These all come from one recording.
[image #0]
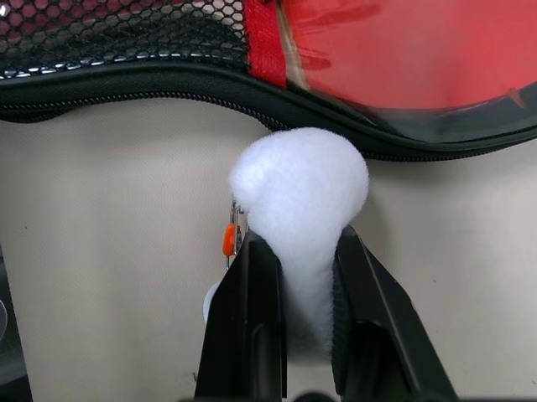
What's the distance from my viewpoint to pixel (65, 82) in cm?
10.3 cm.
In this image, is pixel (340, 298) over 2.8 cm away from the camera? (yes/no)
Yes.
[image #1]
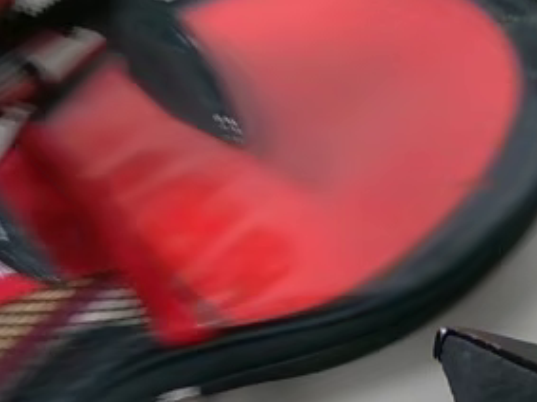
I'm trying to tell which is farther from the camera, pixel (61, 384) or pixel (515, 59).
Pixel (515, 59).
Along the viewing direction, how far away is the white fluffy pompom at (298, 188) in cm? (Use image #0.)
7.2 cm.
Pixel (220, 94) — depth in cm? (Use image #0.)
10.7 cm.
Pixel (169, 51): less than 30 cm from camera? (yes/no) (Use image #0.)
Yes.
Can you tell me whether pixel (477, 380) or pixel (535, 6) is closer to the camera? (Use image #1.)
Pixel (477, 380).
